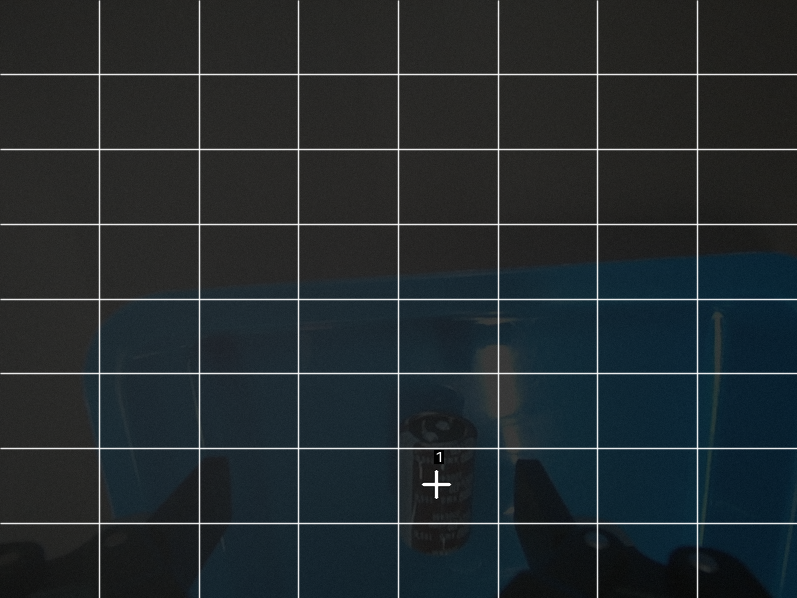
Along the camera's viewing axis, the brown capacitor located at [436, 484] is 17.2 cm out.
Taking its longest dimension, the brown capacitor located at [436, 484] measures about 5.3 cm.
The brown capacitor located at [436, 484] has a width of 2.7 cm.
